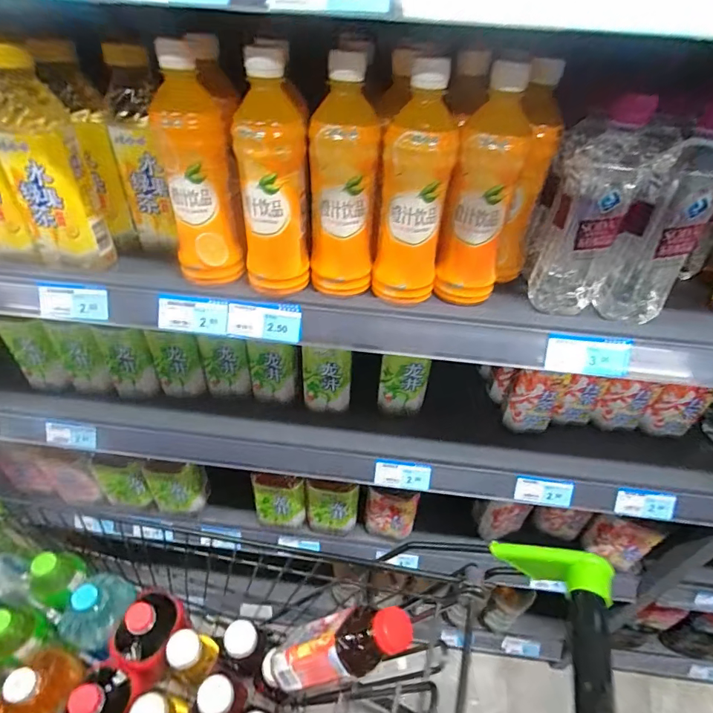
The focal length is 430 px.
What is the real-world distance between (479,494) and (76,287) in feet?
1.853

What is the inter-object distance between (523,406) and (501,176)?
0.346 meters

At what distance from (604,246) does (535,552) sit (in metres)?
0.287

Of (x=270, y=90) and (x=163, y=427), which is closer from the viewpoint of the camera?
(x=270, y=90)

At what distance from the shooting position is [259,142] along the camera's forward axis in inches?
14.01

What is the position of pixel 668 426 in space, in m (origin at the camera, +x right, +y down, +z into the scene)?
(0.468, 0.105, 0.640)

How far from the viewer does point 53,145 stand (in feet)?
1.272

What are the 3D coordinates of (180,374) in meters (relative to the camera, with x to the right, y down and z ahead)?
(-0.262, 0.027, 0.636)

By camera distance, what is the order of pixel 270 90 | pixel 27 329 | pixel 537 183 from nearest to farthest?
1. pixel 270 90
2. pixel 537 183
3. pixel 27 329

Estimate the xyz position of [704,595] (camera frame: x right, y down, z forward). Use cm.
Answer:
(63.9, 43.9, 78.6)

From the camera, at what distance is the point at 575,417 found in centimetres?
65.2

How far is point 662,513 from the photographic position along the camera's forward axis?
0.595 metres

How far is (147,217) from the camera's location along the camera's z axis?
1.603 ft

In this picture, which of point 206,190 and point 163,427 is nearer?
point 206,190

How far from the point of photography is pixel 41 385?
2.161 ft

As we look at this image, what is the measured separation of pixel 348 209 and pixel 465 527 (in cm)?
64.9

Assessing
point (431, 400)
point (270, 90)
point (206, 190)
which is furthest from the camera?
point (431, 400)

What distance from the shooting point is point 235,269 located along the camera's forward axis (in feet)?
1.505

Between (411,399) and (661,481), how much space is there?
0.370 metres

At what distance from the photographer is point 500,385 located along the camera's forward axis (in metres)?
0.665

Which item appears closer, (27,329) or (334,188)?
(334,188)

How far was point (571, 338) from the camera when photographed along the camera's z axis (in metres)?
0.439

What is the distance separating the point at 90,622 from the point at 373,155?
0.720 m
